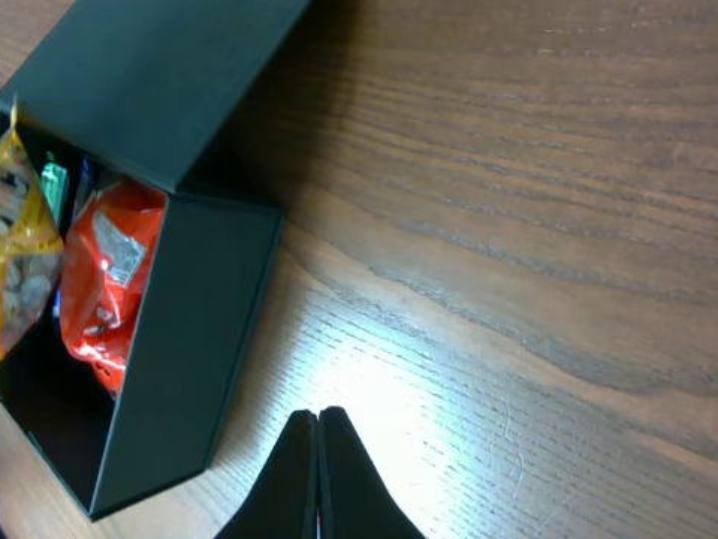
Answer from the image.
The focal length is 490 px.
### What depth would a depth sensor at the camera report for the spot at pixel (501, 105), in centimetres? Round it. Return JSON.
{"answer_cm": 22}

### The spot at pixel (157, 217): how much farther than the spot at pixel (608, 360), in centimetres? Round it. Return JSON.
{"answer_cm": 5}

### camera to the spot at pixel (371, 240) distance pls
(in centimetres) Round it. Return JSON.
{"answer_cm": 25}

### Could you estimate how far the spot at pixel (643, 53) is from the camera, in centimetres? Round it. Return JSON.
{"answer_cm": 19}

